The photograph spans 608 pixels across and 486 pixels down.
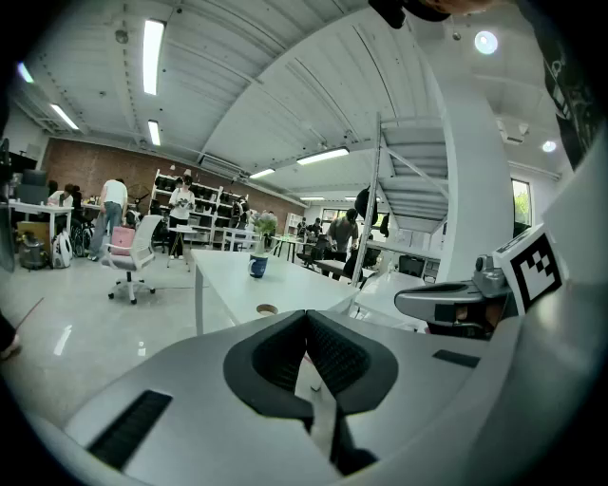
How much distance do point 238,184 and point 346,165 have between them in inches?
183.60

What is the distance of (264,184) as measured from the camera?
6.722 meters

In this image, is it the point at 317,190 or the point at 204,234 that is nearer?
the point at 204,234

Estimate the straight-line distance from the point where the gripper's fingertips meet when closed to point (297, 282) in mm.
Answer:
737

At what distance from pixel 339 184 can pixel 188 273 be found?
614.5 cm

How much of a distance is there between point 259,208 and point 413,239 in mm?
7175

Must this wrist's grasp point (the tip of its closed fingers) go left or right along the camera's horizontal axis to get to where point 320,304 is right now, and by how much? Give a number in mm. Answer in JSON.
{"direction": "right", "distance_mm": 50}

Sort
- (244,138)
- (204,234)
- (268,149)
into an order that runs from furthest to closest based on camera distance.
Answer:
(204,234), (268,149), (244,138)

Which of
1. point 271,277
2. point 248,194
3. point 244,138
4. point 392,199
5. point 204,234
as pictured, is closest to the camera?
point 271,277

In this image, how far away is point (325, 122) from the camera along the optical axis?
2.582m

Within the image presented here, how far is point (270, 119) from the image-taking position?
2.612 meters

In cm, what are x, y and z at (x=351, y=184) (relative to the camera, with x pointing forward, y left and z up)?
(576.2, -185.8, 237.8)

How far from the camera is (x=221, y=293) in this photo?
0.488 metres

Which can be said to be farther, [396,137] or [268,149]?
[268,149]

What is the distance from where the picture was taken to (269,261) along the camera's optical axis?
1147 mm

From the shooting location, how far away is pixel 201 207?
483.8cm

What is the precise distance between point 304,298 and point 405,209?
75.03 inches

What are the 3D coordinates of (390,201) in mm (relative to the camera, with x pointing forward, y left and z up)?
(1603, -1032, 478)

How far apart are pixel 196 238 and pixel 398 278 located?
20.797 ft

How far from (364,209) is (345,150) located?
2321mm

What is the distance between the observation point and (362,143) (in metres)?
2.955

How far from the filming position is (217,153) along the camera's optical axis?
4.261 metres

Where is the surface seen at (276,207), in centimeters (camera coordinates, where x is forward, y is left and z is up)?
(722.4, 156.9, 170.3)

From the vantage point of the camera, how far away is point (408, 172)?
1.708m

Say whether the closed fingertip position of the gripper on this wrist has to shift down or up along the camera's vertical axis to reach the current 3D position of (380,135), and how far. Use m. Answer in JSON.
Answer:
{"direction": "up", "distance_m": 1.030}

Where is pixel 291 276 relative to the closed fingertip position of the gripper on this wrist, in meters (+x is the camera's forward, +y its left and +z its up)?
(0.777, 0.110, -0.177)

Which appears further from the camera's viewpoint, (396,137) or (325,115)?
(325,115)
